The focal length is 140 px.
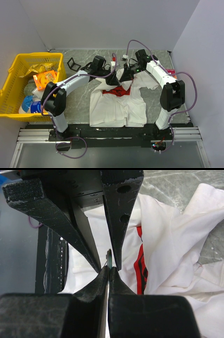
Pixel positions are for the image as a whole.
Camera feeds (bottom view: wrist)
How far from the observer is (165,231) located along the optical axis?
235mm

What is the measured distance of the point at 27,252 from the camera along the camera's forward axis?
1.692ft

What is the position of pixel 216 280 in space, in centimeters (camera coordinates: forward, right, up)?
(24.4, 18.2, -4.8)

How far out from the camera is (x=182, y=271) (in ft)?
0.74

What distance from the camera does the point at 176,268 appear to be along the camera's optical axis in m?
0.23

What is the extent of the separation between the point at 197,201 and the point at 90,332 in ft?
1.02

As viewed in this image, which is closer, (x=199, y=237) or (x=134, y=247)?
(x=199, y=237)

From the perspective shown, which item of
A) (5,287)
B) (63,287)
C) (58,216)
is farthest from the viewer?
(5,287)

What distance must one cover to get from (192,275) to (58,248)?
39.0 centimetres

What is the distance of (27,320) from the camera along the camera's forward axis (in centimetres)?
3.1

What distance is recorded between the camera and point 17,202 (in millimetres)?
69

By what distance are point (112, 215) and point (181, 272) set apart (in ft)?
0.58

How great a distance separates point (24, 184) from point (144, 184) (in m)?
0.35

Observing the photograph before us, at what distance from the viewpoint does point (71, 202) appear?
0.11 metres

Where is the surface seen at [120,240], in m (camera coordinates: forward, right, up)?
(0.127, 0.005, 0.011)

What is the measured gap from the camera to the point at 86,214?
1.350 feet

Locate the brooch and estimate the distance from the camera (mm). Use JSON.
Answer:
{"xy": [109, 258], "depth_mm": 152}

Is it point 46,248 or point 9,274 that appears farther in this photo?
point 9,274
